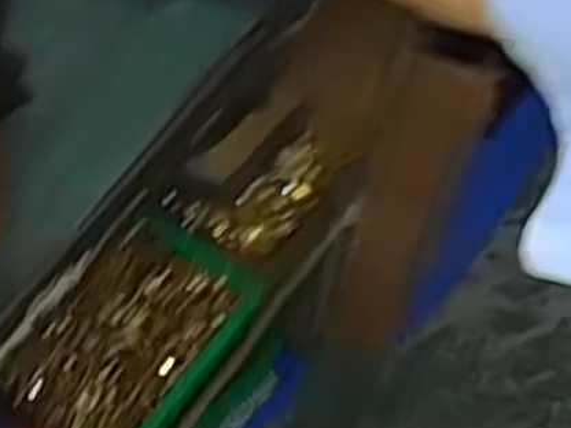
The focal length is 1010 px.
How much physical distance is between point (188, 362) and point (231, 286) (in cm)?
9.1

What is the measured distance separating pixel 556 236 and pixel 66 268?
0.776 ft

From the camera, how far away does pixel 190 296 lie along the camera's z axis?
35.03 inches

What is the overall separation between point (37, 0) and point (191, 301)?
0.379 metres

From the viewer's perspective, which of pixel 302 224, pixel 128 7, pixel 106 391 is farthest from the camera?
pixel 302 224

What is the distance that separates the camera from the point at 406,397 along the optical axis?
49.38 inches

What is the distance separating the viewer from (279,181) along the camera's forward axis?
94.8cm

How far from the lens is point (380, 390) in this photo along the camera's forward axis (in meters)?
1.248

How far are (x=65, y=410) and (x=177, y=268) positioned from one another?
16.8 cm

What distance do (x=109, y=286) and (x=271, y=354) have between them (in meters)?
0.399

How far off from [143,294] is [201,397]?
103 millimetres

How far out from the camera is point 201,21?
1.879ft

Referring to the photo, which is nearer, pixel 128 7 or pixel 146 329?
pixel 128 7

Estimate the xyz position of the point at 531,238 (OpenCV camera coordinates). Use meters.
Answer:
(0.095, 0.010, 0.406)

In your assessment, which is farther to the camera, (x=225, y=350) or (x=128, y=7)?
(x=225, y=350)

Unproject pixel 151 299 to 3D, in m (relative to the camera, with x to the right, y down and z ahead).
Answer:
(-0.117, 0.075, 0.873)

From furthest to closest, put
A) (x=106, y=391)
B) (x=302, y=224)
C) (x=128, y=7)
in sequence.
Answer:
(x=302, y=224)
(x=106, y=391)
(x=128, y=7)

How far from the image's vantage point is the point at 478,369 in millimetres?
1276

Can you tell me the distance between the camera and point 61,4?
57.5 cm

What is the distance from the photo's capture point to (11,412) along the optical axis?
783 mm

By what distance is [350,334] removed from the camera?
4.076 feet

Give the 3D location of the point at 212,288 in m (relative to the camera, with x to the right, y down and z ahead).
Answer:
(-0.066, 0.067, 0.899)

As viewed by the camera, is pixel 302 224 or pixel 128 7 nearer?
pixel 128 7
